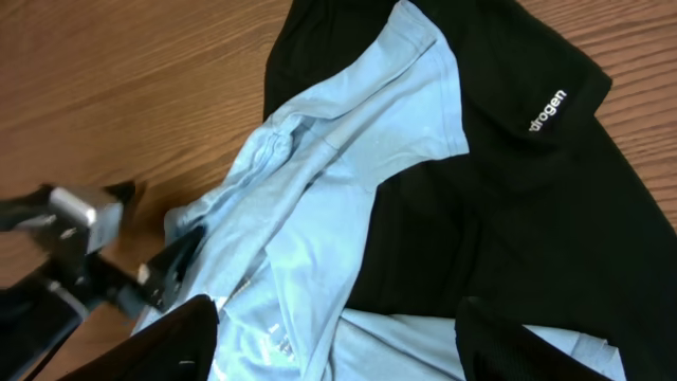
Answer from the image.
Q: Along the approach direction, how far is the black garment at (523, 223) past the fingertips? In mm, please. Roughly is fine. Don't use digits.
A: one hundred ninety-one millimetres
Q: Operator check: the black garment at (523, 223) left or right of TCP?
A: right
